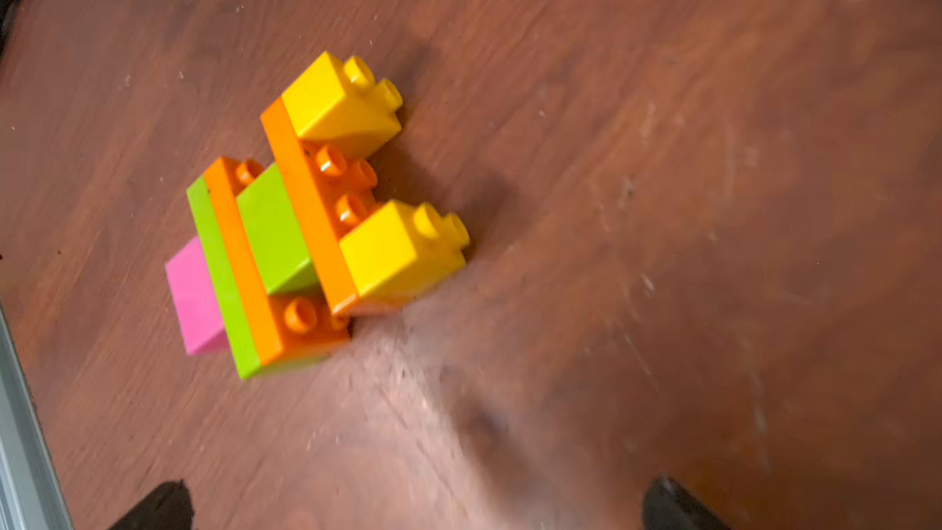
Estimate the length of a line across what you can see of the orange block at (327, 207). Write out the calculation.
Actual size ≈ 2.4 cm
Edge pixels: (297, 219), (371, 192)
Size in the image = √((371 - 297)² + (219 - 192)²) = 79 px
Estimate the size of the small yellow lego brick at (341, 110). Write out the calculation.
Actual size ≈ 2.6 cm
Edge pixels: (311, 141), (374, 78)
Size in the image = √((374 - 311)² + (141 - 78)²) = 89 px
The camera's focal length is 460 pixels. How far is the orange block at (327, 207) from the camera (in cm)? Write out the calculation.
Depth = focal length × actual size / size in the image = 460 × 2.4 / 79 = 14.0 cm
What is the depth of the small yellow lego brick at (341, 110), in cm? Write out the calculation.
Depth = focal length × actual size / size in the image = 460 × 2.6 / 89 = 13.4 cm
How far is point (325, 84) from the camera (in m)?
0.13
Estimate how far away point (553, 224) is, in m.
0.12
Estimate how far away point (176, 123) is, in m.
0.21
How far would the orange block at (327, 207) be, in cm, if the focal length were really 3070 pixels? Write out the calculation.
Depth = focal length × actual size / size in the image = 3070 × 2.4 / 79 = 93.3 cm
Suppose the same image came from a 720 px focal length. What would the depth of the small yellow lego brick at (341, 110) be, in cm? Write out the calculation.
Depth = focal length × actual size / size in the image = 720 × 2.6 / 89 = 21.0 cm
